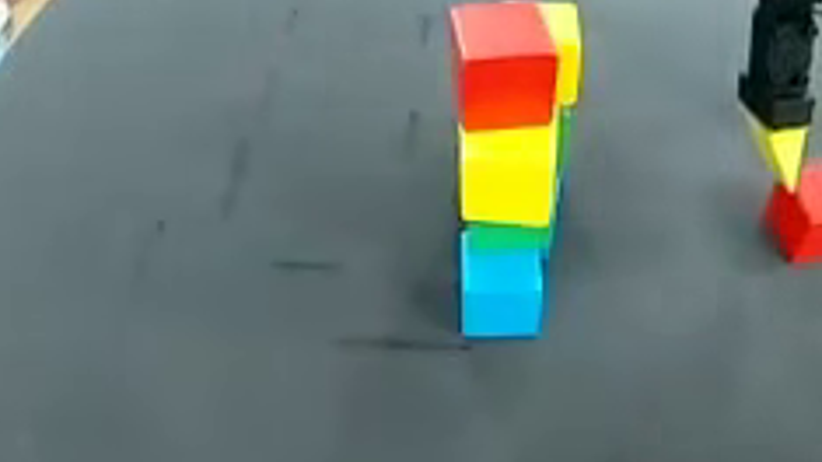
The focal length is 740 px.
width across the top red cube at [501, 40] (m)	0.03
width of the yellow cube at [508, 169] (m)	0.03
